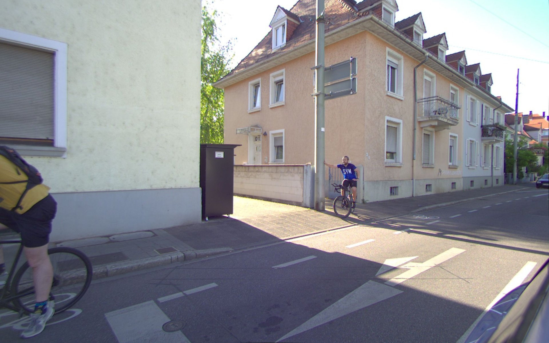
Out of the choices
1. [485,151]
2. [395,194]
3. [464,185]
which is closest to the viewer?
[395,194]

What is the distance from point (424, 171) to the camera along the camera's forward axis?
1594 centimetres

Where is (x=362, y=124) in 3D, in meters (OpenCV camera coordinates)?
(3.92, -1.82, 12.21)

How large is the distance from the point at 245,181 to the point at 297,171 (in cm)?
338

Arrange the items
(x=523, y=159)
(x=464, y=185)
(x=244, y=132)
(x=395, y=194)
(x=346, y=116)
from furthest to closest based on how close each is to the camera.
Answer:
(x=523, y=159)
(x=464, y=185)
(x=244, y=132)
(x=395, y=194)
(x=346, y=116)

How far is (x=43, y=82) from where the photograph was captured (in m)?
5.33

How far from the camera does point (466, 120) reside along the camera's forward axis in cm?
2050

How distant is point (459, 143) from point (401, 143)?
844 centimetres

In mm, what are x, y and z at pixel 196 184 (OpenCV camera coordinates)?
(-1890, 387, 7166)

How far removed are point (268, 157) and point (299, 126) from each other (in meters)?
2.97

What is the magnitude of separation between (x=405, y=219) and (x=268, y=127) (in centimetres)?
1003

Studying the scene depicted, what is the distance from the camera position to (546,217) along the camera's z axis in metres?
9.32

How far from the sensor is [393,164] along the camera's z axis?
44.7ft

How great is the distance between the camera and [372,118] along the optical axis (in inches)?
489

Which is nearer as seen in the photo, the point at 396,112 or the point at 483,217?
the point at 483,217

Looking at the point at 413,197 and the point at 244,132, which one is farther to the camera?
the point at 244,132

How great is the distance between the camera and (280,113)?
53.4 ft

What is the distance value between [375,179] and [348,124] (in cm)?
262

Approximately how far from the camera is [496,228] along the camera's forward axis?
7402mm

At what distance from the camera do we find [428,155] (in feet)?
55.1

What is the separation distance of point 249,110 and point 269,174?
25.9ft

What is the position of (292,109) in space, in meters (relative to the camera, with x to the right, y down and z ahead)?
(1.19, -3.06, 15.46)

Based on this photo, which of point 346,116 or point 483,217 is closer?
point 483,217
